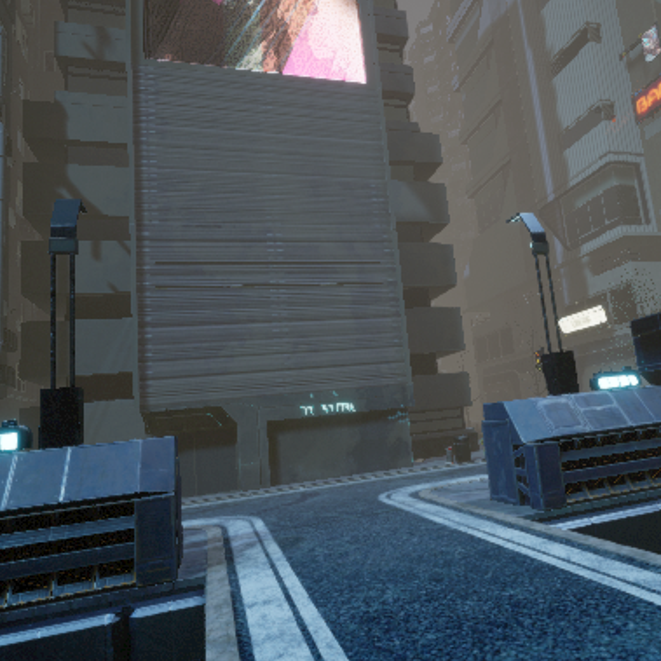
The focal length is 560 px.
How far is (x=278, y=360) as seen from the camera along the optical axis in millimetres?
19877

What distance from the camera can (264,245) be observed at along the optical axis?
20.5 metres

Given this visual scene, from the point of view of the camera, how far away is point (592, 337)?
37.9 m

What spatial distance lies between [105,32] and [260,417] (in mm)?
16975

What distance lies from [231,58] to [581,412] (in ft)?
133

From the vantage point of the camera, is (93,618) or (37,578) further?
(37,578)

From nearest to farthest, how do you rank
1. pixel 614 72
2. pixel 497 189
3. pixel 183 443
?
1. pixel 183 443
2. pixel 614 72
3. pixel 497 189

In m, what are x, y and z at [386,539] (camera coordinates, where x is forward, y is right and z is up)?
(9.04, 0.97, -3.37)

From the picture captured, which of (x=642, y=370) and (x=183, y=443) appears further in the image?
(x=183, y=443)

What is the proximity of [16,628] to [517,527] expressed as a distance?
6952 millimetres

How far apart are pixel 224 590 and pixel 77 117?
2114 cm

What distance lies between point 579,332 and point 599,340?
7.78ft

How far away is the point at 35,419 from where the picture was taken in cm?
2101

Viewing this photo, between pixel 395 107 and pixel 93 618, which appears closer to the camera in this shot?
pixel 93 618

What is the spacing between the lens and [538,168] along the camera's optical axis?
4332cm

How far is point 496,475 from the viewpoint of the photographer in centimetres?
1113

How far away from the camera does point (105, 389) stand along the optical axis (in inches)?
868

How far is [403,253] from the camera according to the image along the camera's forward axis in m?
24.8

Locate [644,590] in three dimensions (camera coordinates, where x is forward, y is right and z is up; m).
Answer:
(5.14, 3.11, -2.56)

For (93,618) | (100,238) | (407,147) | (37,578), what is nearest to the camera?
(93,618)

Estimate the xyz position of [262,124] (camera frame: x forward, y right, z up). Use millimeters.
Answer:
(21288, -2358, 7710)

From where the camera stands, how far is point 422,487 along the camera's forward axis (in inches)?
580

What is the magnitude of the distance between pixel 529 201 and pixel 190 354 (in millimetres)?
35220
